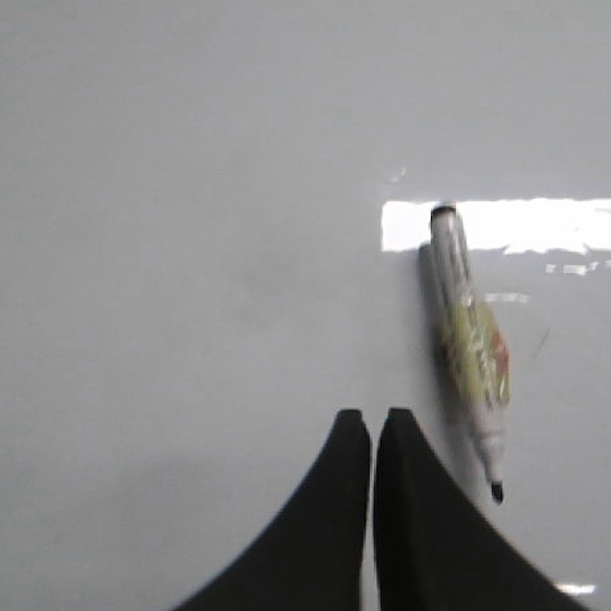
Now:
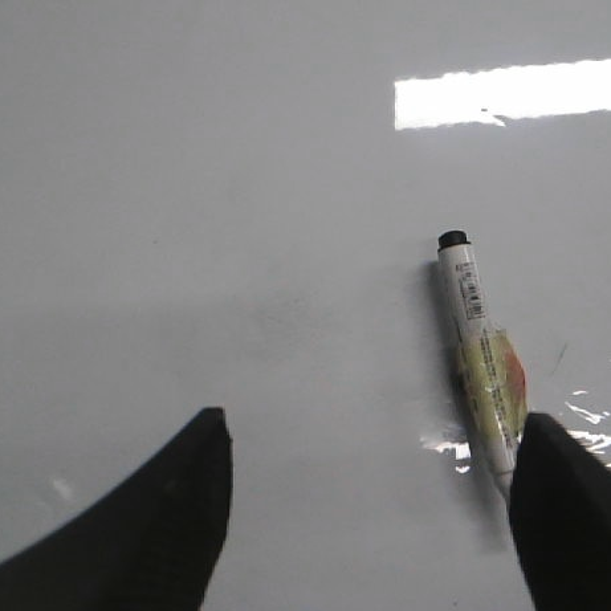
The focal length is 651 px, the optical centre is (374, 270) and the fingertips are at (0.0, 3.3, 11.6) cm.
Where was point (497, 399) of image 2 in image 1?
[480, 362]
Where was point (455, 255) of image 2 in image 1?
[445, 223]
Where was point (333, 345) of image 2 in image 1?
[319, 311]
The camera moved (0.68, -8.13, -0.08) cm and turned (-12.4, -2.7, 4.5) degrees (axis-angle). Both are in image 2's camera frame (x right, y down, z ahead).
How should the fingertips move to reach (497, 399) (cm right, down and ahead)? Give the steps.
Same point in image 1: (480, 362)
Lens distortion: small
With the camera's turn undone = (480, 362) rotated by (12.4, 2.7, -4.5) degrees = (513, 211)
Disparity in y = 211 − 399 = -188 px
Pixels from centre = 211 − 270 = -59 px
Depth = (focal length × move down − pixels from centre × move ahead) / disparity = (651 × (-8.13) − (-59) × (-0.08)) / (-188) = (-5292.63 − 4.72) / (-188) = -5297.35 / (-188) = 28.2 cm
Right of the camera = (x − centre x) × depth / focal length = (497 − 374) × 28.2 / 651 = 5.3 cm
Down from the camera = (y − centre y) × depth / focal length = (399 − 270) × 28.2 / 651 = 5.6 cm
Offset = (right, down, depth) − fingertips = (5.3, 5.6, 28.2) − (0.0, 3.3, 11.6) = (5.3, 2.3, 16.6) cm
Would closing now pinch that exact spot? no
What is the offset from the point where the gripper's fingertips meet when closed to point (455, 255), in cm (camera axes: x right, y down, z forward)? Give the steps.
Same point in image 1: (445, 223)
Lens distortion: small
With the camera's turn undone = (445, 223) rotated by (12.4, 2.7, -4.5) degrees = (470, 69)
Disparity in y = 69 − 255 = -186 px
Pixels from centre = 69 − 270 = -201 px
Depth = (focal length × move down − pixels from centre × move ahead) / disparity = (651 × (-8.13) − (-201) × (-0.08)) / (-186) = (-5292.63 − 16.08) / (-186) = -5308.71 / (-186) = 28.5 cm
Right of the camera = (x − centre x) × depth / focal length = (455 − 374) × 28.5 / 651 = 3.5 cm
Down from the camera = (y − centre y) × depth / focal length = (255 − 270) × 28.5 / 651 = -0.7 cm
Offset = (right, down, depth) − fingertips = (3.5, -0.7, 28.5) − (0.0, 3.3, 11.6) = (3.5, -4.0, 16.9) cm
Would closing now pinch that exact spot? no
